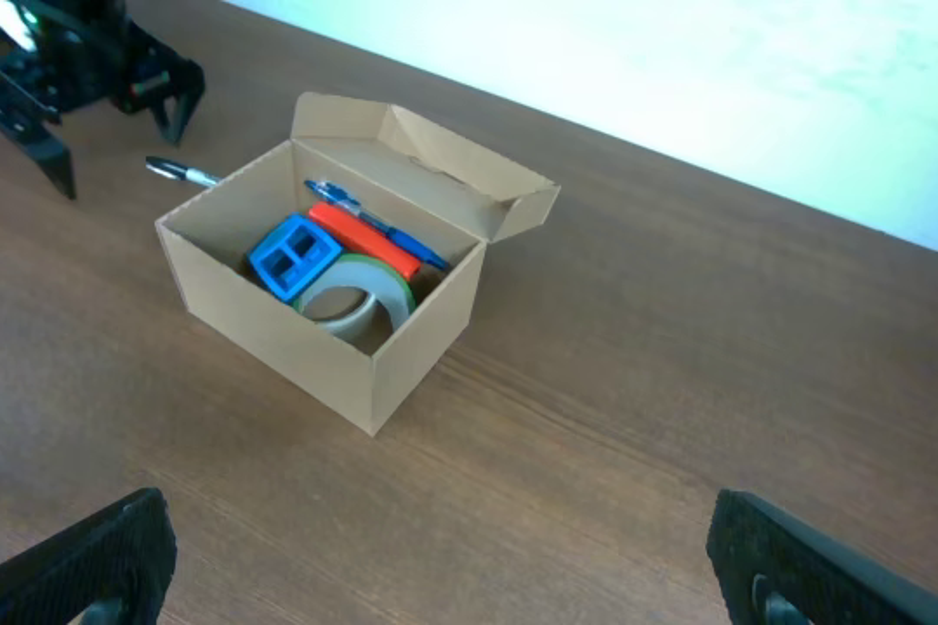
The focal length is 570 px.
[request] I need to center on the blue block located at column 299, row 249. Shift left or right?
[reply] left
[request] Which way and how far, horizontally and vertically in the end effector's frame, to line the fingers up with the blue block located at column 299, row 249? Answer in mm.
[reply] left 109 mm and down 58 mm
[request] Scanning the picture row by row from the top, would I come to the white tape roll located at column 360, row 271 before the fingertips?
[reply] yes
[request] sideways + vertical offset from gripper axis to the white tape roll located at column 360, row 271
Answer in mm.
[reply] left 66 mm and down 77 mm
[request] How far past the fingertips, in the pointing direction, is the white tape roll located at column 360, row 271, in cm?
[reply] 32.2 cm
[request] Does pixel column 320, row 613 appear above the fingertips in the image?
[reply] no
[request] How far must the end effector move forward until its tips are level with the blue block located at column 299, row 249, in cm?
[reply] 31.7 cm
